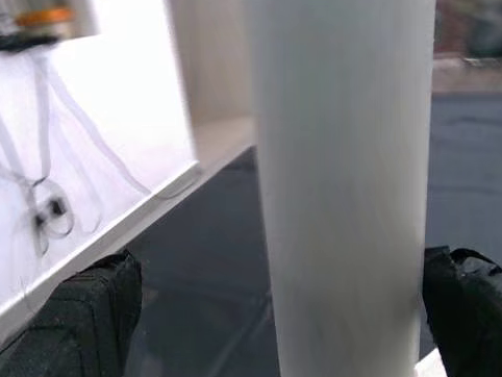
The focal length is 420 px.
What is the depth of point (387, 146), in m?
0.08
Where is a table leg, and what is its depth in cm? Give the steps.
Location: (341, 216)
Edge pixels: (265, 226), (424, 225)
Span in pixels = √((424 - 265)² + (226 - 225)²) = 159 px
Actual span ≈ 3.2 cm
Depth = focal length × actual span / span in pixels = 420 × 3.2 / 159 = 8.5 cm
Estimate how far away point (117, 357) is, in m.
0.09
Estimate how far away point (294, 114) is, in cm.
7.5
